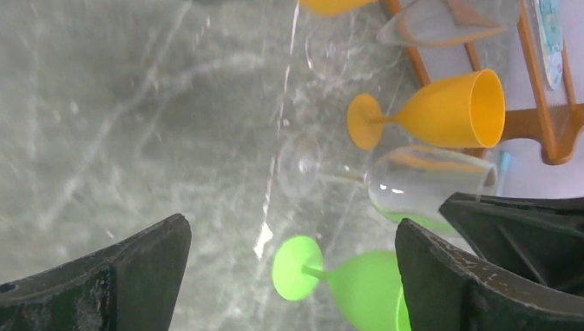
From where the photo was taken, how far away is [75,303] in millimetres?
76

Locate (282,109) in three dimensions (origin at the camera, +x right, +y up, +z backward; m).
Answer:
(-0.010, 0.062, -0.417)

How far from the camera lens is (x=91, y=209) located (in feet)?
0.976

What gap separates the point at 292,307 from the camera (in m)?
0.426

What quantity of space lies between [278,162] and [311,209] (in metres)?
0.074

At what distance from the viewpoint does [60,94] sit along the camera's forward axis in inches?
11.22

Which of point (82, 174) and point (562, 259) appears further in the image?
point (82, 174)

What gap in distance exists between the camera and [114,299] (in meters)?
0.092

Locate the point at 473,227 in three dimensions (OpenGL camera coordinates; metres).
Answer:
(0.123, -0.042, -0.248)

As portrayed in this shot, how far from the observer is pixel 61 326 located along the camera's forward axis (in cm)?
7.3

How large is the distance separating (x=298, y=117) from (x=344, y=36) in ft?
0.442

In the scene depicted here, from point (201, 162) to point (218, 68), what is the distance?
0.303 ft

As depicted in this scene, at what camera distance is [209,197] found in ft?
1.185

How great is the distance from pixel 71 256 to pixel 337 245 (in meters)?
0.293

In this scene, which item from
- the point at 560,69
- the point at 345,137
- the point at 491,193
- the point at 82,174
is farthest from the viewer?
the point at 560,69

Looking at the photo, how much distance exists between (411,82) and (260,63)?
281mm

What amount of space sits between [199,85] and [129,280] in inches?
11.00

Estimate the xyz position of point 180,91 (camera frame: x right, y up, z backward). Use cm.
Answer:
(-10.0, 6.6, -34.4)

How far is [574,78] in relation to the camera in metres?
0.767

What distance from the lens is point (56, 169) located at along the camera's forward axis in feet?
0.930

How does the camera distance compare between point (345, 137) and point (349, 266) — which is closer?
point (349, 266)

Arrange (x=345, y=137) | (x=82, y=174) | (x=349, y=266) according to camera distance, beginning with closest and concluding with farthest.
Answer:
1. (x=82, y=174)
2. (x=349, y=266)
3. (x=345, y=137)

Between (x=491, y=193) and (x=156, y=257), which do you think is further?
(x=491, y=193)
